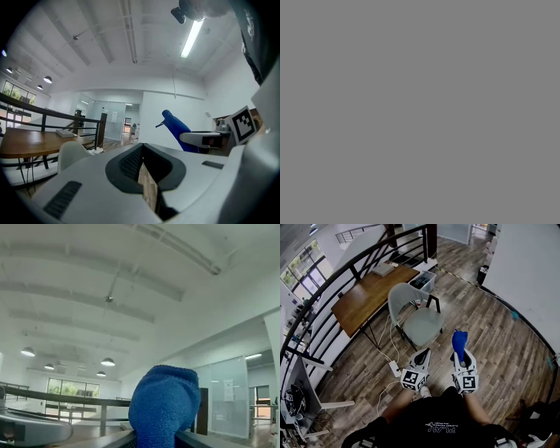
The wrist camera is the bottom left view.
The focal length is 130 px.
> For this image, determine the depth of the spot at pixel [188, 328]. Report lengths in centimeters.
Depth: 266.0 cm.
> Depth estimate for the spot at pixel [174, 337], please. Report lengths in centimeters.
Somewhere near 305.1 cm.
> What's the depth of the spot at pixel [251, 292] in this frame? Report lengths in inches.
It's 57.8 in away.
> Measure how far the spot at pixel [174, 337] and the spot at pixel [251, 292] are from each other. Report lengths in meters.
Approximately 1.885 m.
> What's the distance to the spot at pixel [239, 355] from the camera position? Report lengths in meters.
Estimated at 2.986 m.
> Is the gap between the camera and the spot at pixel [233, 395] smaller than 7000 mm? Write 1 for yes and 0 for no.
1
